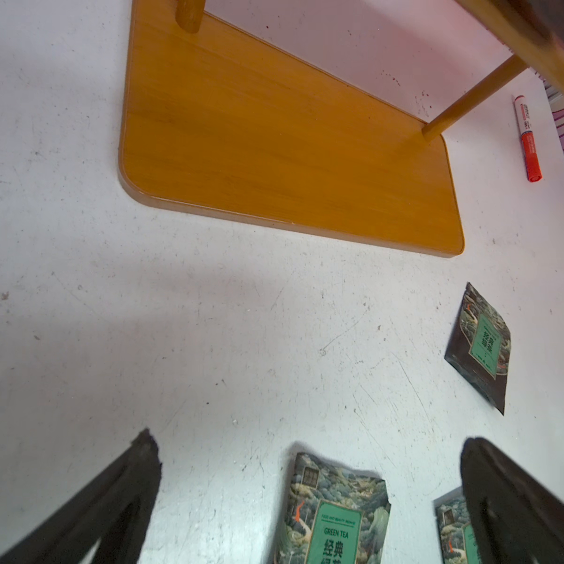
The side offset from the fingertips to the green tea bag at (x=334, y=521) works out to 1.4 centimeters right.
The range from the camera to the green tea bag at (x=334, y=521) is 17.7 centimeters.
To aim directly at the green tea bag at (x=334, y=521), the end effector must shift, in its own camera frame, down.
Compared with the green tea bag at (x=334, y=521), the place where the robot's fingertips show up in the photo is higher.
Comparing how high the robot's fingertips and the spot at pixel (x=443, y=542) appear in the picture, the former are higher.
